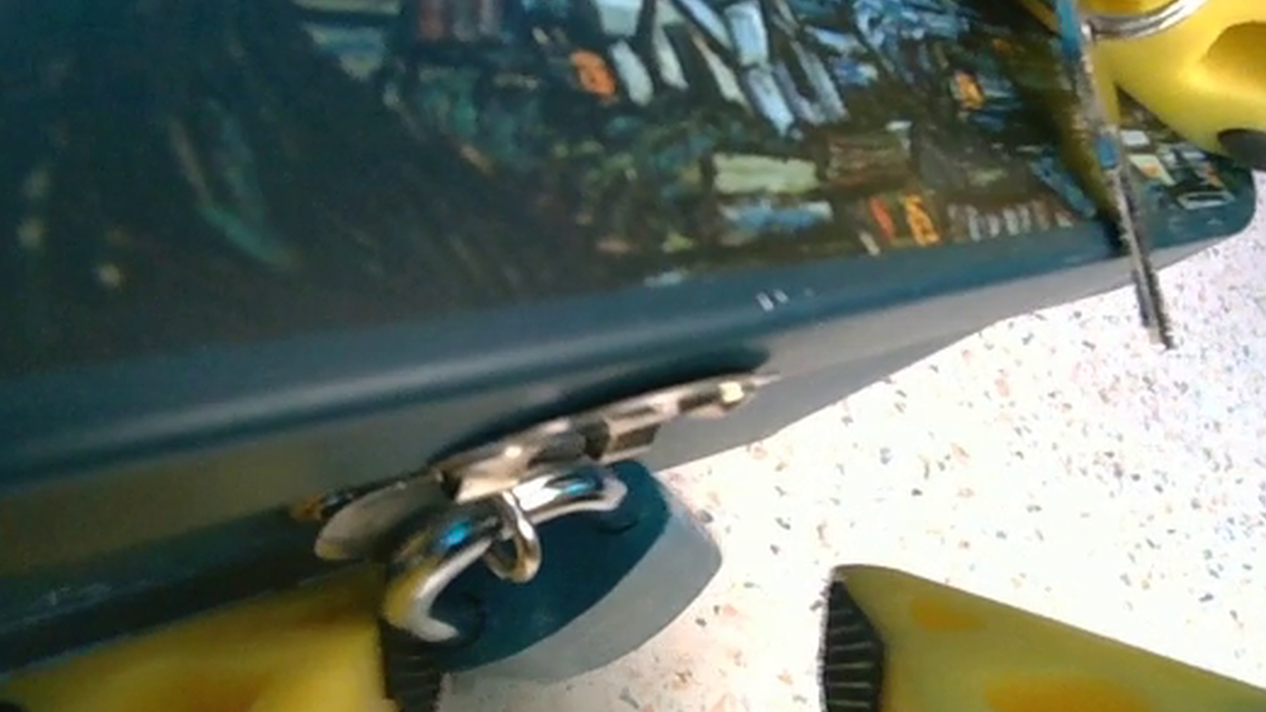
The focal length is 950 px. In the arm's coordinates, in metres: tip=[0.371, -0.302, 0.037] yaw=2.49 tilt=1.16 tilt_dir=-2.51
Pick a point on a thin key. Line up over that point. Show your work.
Thin key: pixel (1106, 149)
Going straight down, the gripper lands at: (519, 655)
Error right in the image ≈ 0.009 m
Error up in the image ≈ 0.026 m
Image right, in the arm's axes = (cos(yaw), sin(yaw)) = (cos(2.49), sin(2.49)) = (-0.795, 0.606)
Image up, in the arm's axes = (-sin(yaw), cos(yaw)) = (-0.606, -0.795)
Move = error right * image right + error up * image up = 0.009 * (-0.795, 0.606) + 0.026 * (-0.606, -0.795) = (-0.023, -0.015) m
Goal = tip + move = (0.371, -0.302) + (-0.023, -0.015) = (0.348, -0.317) m
Length of the move = sqrt((-0.023)^2 + (-0.015)^2) = 0.027 m
Lined up before the move (within 0.02 m)? 0.027 >= 0.02, so no
